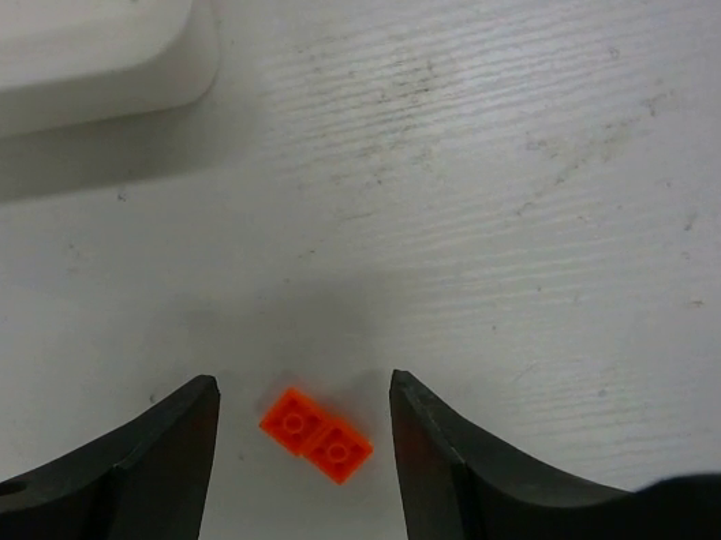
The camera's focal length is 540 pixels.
the small orange-red lego tip-to-tip length	0.033 m
width (the small orange-red lego)	0.015 m
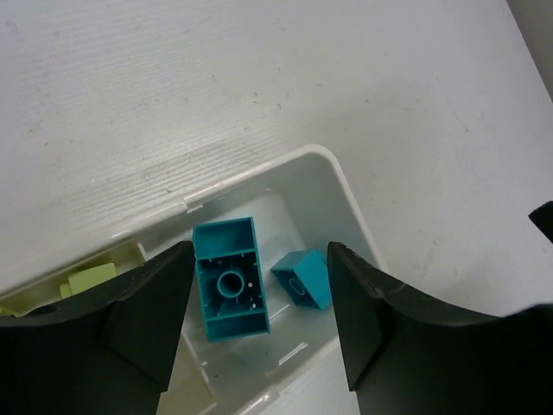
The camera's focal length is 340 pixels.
the blue lego at [225, 245] tip-to-tip length	0.060 m
width (the blue lego at [225, 245])	0.032 m
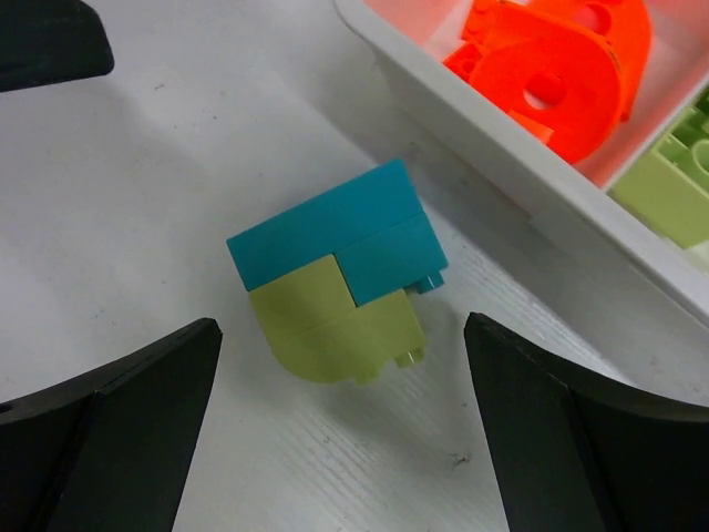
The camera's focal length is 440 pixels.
the small teal block at [400, 257] tip-to-tip length	0.031 m
width (the small teal block at [400, 257])	0.019 m
